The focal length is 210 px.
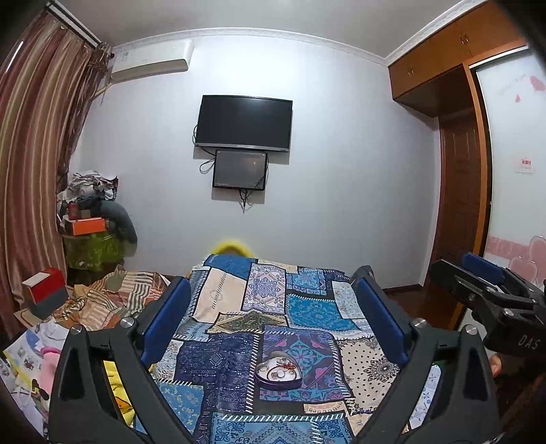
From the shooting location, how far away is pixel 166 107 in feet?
4.751

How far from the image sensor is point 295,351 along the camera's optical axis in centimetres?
44.7

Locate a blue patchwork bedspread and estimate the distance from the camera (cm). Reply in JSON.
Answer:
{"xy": [238, 307], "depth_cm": 74.1}

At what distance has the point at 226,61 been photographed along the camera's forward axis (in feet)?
4.726

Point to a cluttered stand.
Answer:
[92, 235]

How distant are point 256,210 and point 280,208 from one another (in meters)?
0.188

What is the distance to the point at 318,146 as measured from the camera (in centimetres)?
163.7

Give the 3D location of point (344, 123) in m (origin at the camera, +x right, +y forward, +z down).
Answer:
(0.618, 1.632, -0.852)

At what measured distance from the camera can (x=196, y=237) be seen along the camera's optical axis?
1634 mm

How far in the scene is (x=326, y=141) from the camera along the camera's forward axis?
5.373 ft

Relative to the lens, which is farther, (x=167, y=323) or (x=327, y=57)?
(x=327, y=57)

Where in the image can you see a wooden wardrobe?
[457,191]

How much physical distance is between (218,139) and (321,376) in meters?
1.563

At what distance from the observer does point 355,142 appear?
5.464 ft

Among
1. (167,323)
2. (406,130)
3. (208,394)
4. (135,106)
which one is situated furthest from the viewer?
(406,130)

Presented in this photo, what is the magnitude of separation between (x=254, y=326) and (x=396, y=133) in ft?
6.825

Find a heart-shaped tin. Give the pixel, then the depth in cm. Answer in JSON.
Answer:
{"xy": [278, 372], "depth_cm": 36.0}

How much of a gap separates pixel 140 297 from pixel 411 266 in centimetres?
246.4

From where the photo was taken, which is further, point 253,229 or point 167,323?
point 253,229

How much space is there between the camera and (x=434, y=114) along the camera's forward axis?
161.0 cm

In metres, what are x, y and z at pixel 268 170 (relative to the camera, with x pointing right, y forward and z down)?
(-0.040, 1.624, -0.387)

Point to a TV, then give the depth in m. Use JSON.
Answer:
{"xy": [244, 123], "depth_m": 1.481}
